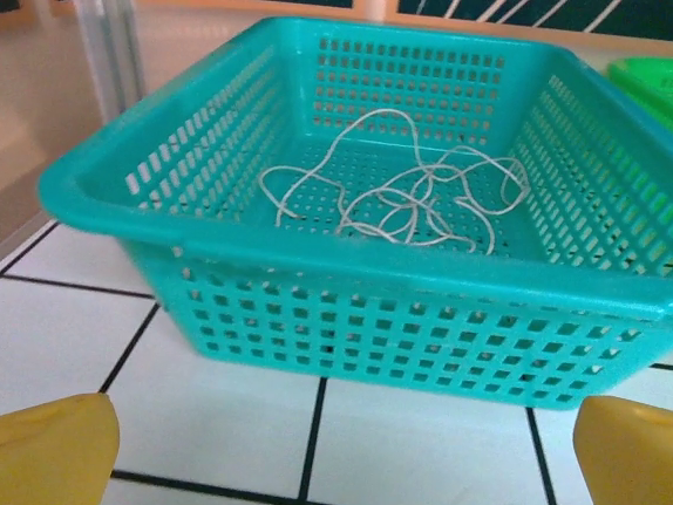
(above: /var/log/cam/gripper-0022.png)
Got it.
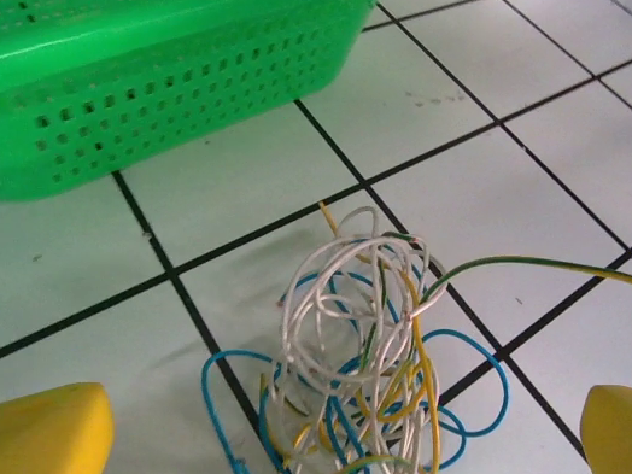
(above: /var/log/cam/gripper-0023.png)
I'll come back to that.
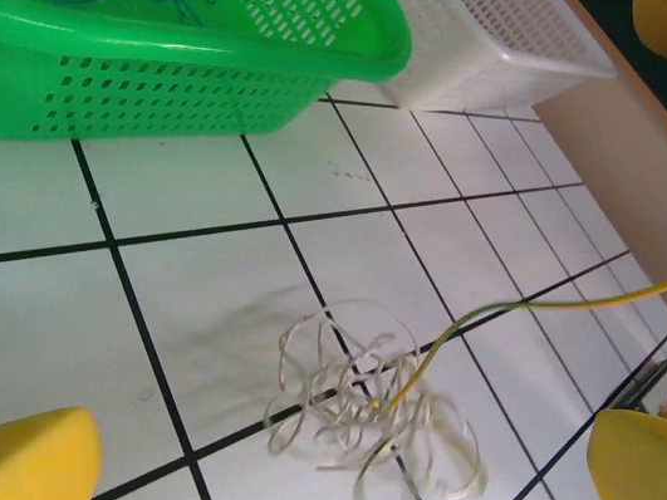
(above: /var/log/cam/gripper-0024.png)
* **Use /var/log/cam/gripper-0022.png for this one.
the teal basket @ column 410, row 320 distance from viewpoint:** 17 centimeters
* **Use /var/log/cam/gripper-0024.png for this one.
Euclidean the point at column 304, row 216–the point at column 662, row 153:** 55 centimeters
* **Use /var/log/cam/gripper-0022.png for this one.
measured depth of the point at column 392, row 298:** 16 centimeters
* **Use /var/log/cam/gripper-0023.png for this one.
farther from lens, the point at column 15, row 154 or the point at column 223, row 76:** the point at column 223, row 76
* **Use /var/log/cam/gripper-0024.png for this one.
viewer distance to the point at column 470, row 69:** 38 centimeters
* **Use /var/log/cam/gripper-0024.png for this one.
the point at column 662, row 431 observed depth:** 8 centimeters
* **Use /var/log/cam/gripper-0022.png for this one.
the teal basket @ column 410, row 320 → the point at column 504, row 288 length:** 5 centimeters
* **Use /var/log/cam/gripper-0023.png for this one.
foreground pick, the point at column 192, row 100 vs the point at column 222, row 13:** the point at column 222, row 13
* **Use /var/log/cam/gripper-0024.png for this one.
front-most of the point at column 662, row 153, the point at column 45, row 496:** the point at column 45, row 496
